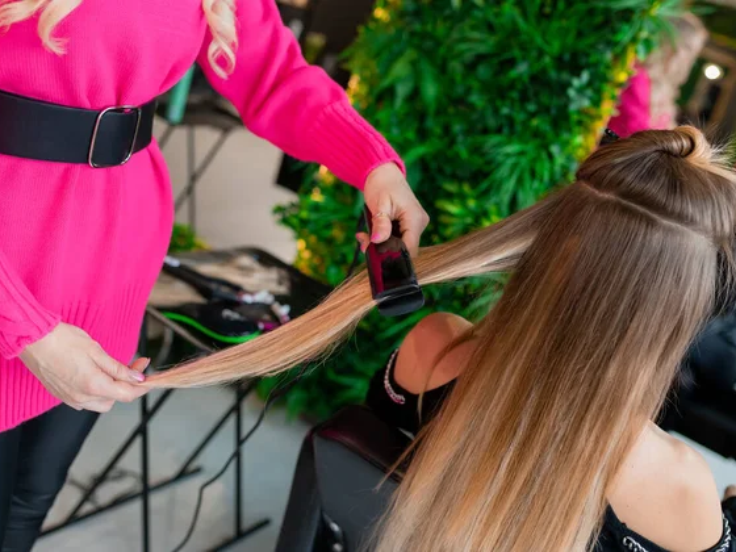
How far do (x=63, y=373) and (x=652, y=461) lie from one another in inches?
27.8

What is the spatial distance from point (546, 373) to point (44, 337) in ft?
1.89

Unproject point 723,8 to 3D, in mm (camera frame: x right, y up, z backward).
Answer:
(2192, 1649, -4457)

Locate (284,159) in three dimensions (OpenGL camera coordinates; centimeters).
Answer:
(-28, 40, -245)

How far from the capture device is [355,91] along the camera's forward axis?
2111 millimetres

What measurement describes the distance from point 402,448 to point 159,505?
132 centimetres

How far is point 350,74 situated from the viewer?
2240 mm

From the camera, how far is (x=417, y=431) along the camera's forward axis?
1.05 metres

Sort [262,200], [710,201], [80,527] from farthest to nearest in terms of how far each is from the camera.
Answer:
[262,200] → [80,527] → [710,201]

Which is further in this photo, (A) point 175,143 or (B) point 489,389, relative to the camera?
(A) point 175,143

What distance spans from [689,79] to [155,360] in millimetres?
4357

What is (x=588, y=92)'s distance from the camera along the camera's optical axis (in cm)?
181

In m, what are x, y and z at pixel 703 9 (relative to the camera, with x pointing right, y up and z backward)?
(0.91, 0.72, -1.95)

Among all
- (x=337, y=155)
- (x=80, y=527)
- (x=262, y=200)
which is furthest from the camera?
(x=262, y=200)

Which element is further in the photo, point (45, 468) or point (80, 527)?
point (80, 527)

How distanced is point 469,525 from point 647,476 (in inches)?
8.8

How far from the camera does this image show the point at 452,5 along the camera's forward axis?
181 centimetres

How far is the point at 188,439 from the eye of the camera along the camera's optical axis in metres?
2.27

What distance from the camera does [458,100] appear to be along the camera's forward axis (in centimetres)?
192

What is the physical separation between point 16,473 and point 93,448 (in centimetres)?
107

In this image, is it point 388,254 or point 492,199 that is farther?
point 492,199

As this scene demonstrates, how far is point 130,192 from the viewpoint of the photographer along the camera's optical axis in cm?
98

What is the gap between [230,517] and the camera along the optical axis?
200 cm
